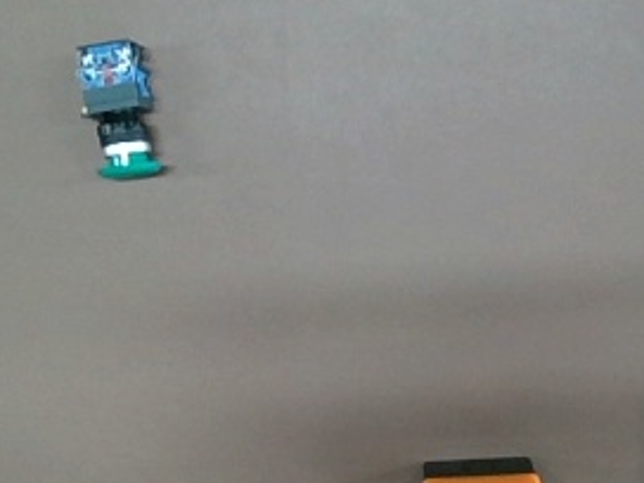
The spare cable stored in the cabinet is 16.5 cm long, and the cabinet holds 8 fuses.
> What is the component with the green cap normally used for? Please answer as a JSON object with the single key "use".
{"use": "pressing by hand to operate an electrical circuit"}
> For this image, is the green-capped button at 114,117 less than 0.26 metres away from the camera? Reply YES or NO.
NO
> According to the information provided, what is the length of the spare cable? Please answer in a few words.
16.5 cm
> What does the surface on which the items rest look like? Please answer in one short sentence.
The items rest on a plain, greyish surface.
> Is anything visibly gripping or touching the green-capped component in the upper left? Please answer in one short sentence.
No, nothing is visibly gripping it.
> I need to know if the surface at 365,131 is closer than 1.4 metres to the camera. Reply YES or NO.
YES
